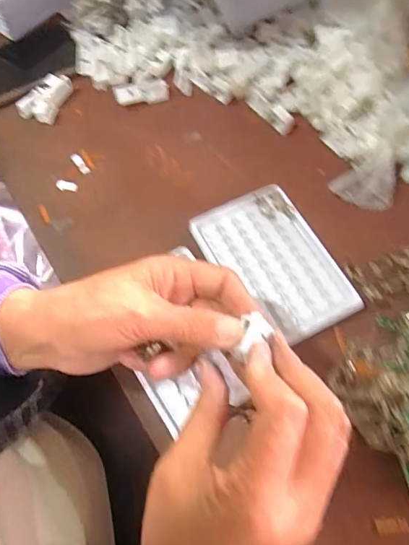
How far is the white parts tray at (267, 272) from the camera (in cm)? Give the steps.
Edge pixels: (228, 202), (323, 330)
Physical size ≈ 13.9 cm
Size in the image = √((323 − 228)² + (330 − 202)²) = 159 px
Focal length ≈ 410 px
Depth = focal length × physical size ÷ size in the image = 410 × 13.9 ÷ 159 = 35.8 cm
